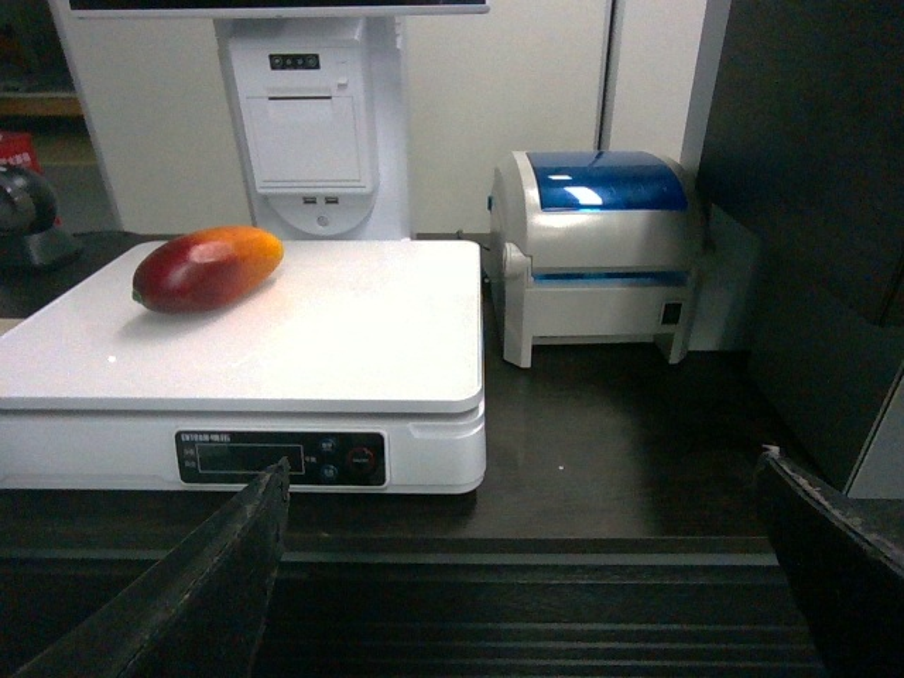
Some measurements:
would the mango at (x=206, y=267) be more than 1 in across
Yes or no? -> yes
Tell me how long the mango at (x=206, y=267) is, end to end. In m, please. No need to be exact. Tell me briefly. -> Physically, the mango at (x=206, y=267) is about 0.12 m in length.
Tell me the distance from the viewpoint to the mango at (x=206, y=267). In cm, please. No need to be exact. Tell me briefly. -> The distance from the camera to the mango at (x=206, y=267) is 41 cm.
